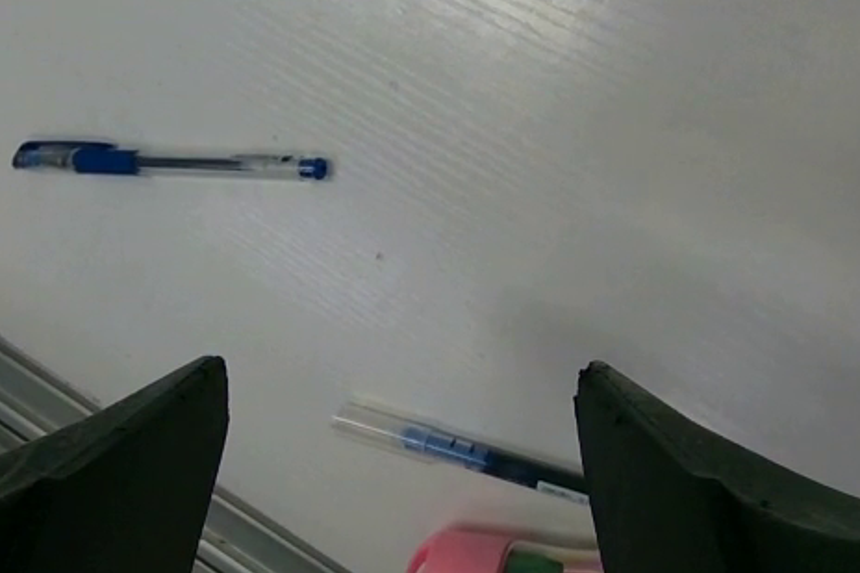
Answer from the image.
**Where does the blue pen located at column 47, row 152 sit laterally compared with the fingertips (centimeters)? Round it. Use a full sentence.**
The lateral shift required before the jaws line up with the blue pen located at column 47, row 152 is 16 cm to the left.

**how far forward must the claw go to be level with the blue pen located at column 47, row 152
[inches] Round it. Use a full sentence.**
Looking down the gripper's axis, the fingertips are behind the blue pen located at column 47, row 152 by 6 in.

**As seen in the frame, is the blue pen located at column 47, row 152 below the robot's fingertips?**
No.

